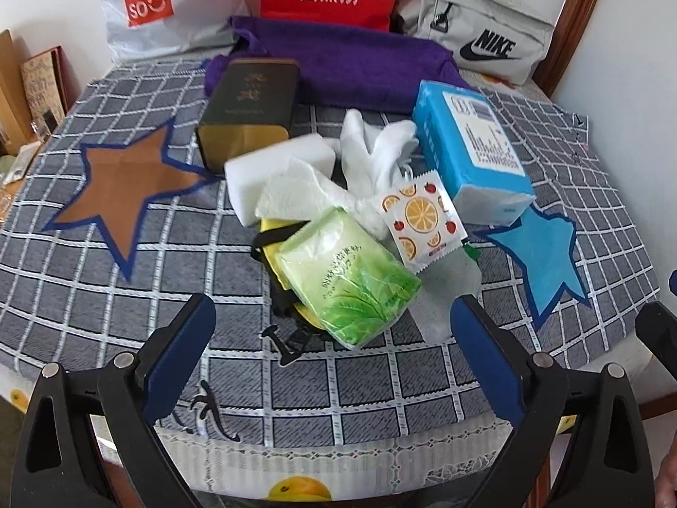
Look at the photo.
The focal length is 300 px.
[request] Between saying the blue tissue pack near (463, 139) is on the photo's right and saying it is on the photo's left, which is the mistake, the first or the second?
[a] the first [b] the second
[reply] b
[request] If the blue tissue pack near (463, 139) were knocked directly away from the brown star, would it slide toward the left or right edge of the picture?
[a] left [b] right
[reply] b
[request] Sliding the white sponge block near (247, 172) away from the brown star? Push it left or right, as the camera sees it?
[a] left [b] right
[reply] b
